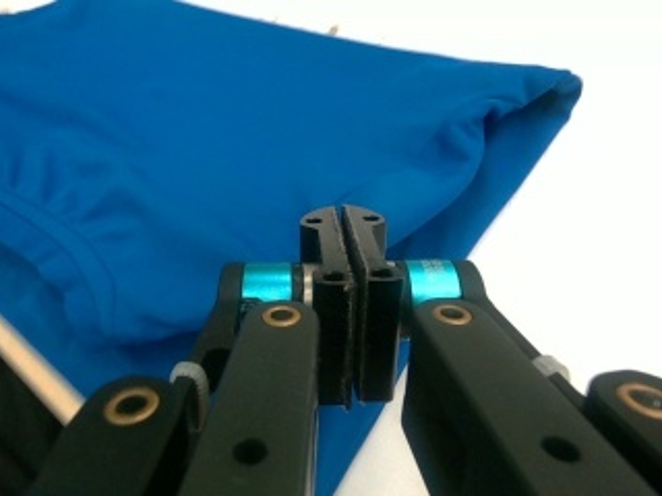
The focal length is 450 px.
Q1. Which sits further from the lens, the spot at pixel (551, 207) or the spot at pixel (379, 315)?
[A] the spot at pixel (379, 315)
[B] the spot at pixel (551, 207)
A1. [B] the spot at pixel (551, 207)

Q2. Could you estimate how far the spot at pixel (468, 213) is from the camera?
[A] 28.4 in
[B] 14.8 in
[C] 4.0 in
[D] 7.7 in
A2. [D] 7.7 in

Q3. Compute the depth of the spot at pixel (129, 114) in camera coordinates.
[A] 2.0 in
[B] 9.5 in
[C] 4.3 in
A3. [B] 9.5 in

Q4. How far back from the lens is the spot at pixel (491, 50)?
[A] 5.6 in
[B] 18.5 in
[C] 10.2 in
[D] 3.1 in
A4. [C] 10.2 in

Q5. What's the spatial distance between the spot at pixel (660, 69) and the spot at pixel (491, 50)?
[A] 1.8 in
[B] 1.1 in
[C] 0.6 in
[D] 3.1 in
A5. [D] 3.1 in

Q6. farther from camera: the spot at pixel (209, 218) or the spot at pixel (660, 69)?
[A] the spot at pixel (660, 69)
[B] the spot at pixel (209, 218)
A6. [A] the spot at pixel (660, 69)

